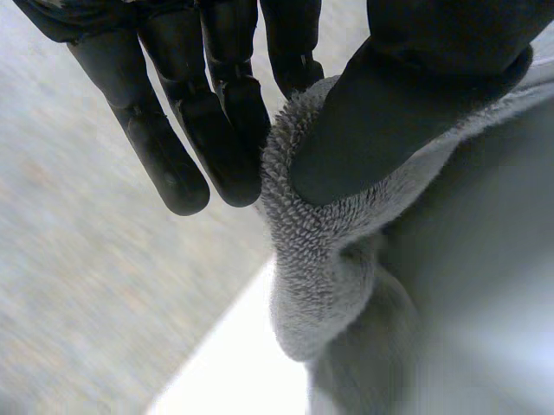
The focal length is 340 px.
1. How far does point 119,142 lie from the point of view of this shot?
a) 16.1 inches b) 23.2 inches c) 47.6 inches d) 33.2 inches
b
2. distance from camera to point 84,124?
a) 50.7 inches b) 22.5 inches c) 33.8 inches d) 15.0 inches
b
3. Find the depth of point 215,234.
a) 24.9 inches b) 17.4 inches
a
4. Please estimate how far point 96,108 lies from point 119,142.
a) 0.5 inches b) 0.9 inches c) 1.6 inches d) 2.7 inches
d
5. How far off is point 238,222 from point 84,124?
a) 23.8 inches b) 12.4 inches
b
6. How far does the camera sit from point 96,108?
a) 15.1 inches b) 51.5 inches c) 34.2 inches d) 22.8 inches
d
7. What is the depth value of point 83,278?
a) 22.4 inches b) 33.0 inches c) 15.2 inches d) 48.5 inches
a
